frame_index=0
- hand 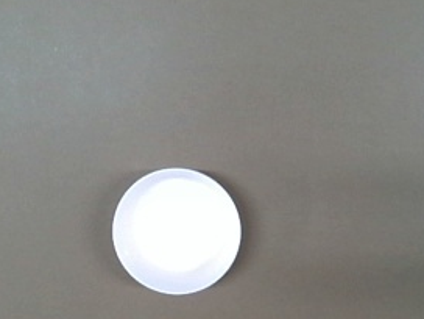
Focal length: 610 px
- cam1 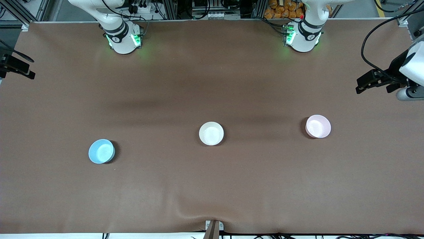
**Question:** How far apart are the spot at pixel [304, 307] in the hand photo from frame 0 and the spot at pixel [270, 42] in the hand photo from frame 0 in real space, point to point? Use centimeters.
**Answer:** 26.3 cm

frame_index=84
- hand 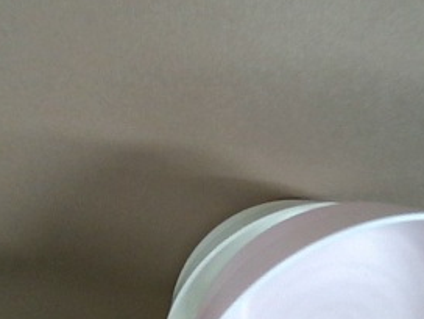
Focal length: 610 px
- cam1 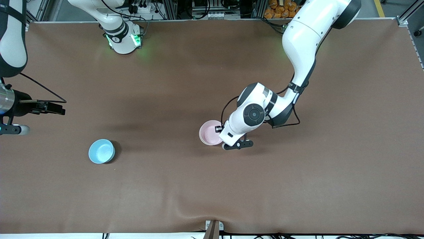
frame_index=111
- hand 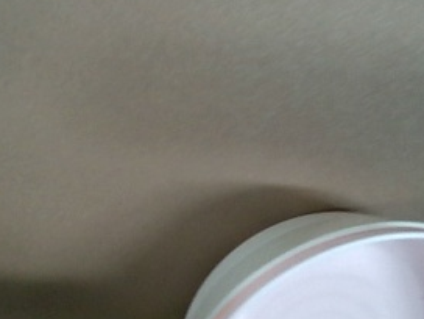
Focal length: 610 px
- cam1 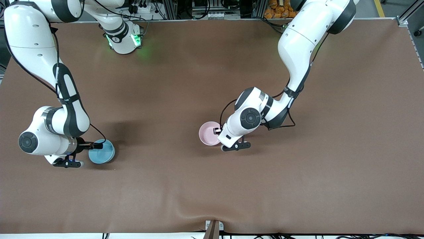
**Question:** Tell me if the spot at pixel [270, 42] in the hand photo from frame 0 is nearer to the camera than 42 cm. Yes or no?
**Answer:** no

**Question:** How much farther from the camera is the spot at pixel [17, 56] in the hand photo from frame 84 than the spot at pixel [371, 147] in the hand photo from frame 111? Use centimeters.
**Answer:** 3.3 cm

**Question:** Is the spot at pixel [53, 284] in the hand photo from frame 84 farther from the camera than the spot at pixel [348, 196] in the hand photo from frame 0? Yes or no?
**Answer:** no

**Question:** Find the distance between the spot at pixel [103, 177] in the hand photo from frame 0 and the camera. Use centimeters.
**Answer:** 60.1 cm

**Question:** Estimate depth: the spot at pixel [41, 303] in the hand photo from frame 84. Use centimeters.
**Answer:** 24.2 cm

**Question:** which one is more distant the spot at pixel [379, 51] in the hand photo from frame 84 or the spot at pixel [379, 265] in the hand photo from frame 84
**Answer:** the spot at pixel [379, 51] in the hand photo from frame 84

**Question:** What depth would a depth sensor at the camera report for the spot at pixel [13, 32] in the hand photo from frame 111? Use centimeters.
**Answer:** 16.7 cm

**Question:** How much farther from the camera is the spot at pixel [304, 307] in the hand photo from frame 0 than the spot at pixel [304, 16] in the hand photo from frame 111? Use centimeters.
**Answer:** 42.4 cm

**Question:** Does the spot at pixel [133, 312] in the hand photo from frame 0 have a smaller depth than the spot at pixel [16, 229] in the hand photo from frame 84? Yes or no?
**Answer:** no

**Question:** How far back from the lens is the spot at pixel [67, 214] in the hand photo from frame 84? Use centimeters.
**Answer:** 23.8 cm

